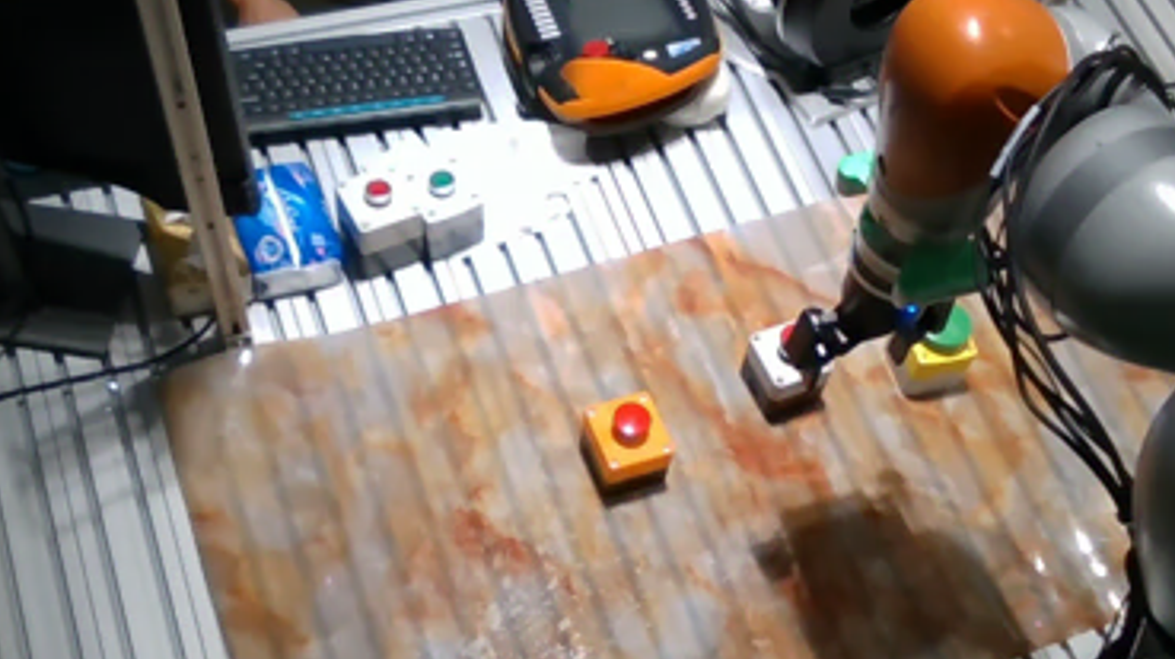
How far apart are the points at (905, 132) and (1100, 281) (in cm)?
23.5
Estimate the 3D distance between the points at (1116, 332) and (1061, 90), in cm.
22.3
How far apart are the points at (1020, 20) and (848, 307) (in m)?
0.319
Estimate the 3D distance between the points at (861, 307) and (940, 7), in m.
0.302
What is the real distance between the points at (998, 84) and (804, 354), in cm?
35.0
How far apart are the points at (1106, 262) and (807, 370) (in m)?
0.480
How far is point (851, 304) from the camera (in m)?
1.226
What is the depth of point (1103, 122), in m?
0.871
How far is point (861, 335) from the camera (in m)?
1.255
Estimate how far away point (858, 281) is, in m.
1.204
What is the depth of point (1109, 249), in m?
0.836
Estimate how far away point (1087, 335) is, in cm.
87.6
